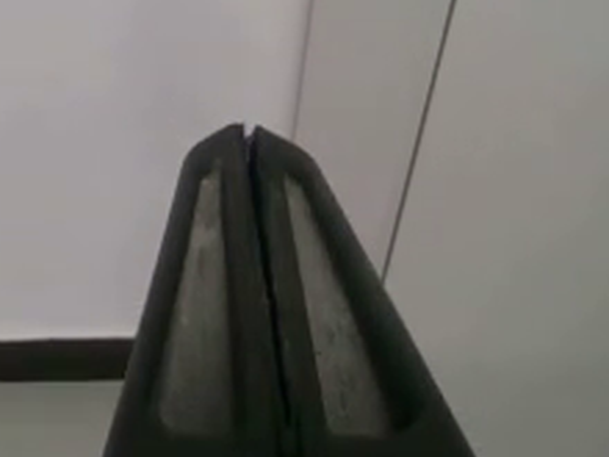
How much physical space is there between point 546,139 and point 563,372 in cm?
22.0

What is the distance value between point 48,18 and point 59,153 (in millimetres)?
123

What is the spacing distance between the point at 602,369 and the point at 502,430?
0.278 ft

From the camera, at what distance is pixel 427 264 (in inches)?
21.20

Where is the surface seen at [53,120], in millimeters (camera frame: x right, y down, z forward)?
(-205, -87, 699)

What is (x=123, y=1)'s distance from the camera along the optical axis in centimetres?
64.7

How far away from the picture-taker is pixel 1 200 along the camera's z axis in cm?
73.8

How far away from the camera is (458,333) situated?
0.592 m

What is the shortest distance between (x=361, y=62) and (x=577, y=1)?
0.154 meters

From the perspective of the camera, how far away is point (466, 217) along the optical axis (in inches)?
20.39

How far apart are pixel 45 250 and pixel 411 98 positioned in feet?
1.421

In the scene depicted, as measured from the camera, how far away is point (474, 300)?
1.878 feet

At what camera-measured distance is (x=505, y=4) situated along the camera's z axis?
42.7 cm

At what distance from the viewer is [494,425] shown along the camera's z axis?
0.681 meters

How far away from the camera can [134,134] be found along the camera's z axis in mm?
722

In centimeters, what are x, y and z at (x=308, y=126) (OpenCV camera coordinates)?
(-0.1, -8.0, 69.9)

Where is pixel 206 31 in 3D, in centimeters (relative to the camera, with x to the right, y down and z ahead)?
(-7.8, -15.1, 67.7)

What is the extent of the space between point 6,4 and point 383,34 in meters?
0.292
